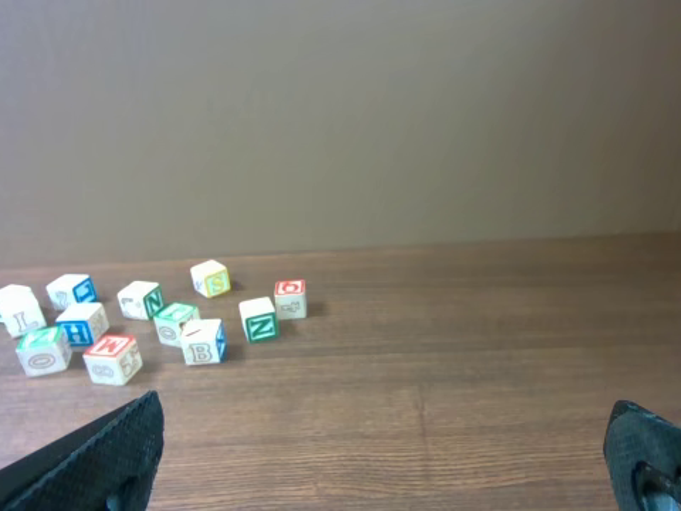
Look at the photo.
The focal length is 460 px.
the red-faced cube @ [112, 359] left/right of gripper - Left.
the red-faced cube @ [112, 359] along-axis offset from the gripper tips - 236 millimetres.
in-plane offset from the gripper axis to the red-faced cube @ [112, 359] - Left by 228 millimetres, down by 167 millimetres.
